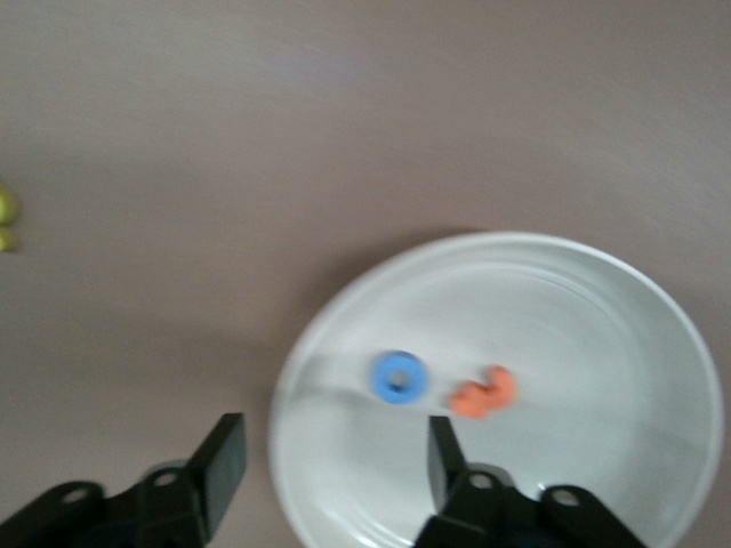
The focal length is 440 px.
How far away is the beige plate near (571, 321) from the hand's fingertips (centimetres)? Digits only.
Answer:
11.6
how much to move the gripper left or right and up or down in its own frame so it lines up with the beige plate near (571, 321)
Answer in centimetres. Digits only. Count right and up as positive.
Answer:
[10.3, 3.5]
